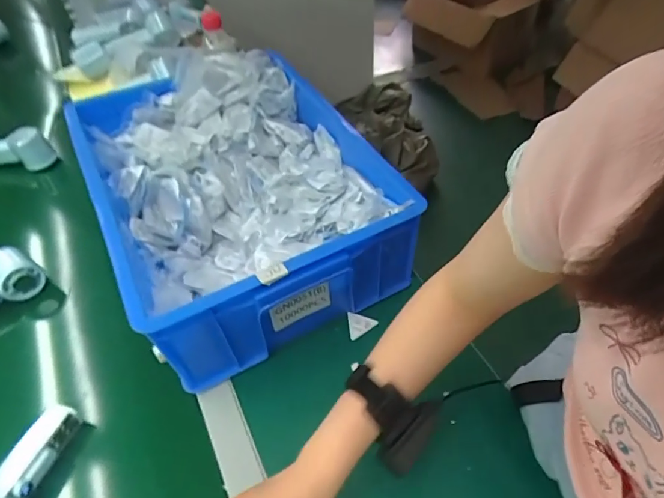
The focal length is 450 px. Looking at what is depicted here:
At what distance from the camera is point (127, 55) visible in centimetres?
89.9

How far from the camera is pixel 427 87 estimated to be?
2.40m

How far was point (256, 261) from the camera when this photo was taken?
1.892ft

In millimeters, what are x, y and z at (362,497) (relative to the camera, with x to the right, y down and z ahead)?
(32, 255, 459)

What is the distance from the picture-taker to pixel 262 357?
581mm

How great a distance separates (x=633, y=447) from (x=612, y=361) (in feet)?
0.15

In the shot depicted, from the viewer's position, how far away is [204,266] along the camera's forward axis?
0.62 m

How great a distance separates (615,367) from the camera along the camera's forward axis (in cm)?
22.4

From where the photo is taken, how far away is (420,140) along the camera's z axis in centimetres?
188.0

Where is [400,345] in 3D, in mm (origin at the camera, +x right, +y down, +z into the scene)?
(59, 83, 382)

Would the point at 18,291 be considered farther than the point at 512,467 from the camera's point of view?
Yes

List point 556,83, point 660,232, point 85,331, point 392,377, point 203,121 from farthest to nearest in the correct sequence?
point 556,83, point 85,331, point 203,121, point 392,377, point 660,232

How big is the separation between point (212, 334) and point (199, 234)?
173mm

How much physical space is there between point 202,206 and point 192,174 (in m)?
0.06

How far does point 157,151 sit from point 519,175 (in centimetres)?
53.0

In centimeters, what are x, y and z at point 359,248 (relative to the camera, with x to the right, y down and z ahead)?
(3.2, -0.1, 51.8)

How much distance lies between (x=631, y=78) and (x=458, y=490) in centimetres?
41.7

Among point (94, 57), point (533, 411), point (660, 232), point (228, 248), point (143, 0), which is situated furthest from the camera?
point (143, 0)

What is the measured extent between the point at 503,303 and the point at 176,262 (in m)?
0.44

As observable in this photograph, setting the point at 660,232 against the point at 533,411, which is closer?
the point at 660,232

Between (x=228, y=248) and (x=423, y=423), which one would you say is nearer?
(x=423, y=423)

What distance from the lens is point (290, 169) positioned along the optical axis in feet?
2.21

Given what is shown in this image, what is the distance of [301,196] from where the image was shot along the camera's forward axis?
0.62 metres
